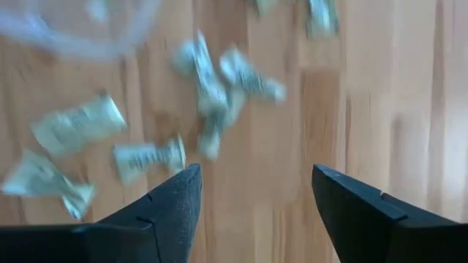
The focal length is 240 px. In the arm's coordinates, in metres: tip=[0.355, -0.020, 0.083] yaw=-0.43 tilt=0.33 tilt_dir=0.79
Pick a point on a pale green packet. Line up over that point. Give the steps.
Pale green packet: at (36, 180)
Where the gripper would land: (236, 148)
Gap right in the image ≈ -0.154 m
Gap up in the image ≈ -0.022 m
Image right, in the arm's axes = (cos(yaw), sin(yaw)) = (cos(-0.43), sin(-0.43)) = (0.909, -0.417)
Image up, in the arm's axes = (-sin(yaw), cos(yaw)) = (0.417, 0.909)
Move = gap right × image right + gap up × image up = -0.154 × (0.909, -0.417) + (-0.022) × (0.417, 0.909) = (-0.149, 0.044) m
Goal = tip + move = (0.355, -0.020) + (-0.149, 0.044) = (0.206, 0.024) m
Length of the move = √((-0.149)² + 0.044²) = 0.155 m
Lined up to begin with (within 0.02 m)? 0.155 ≥ 0.02, so no
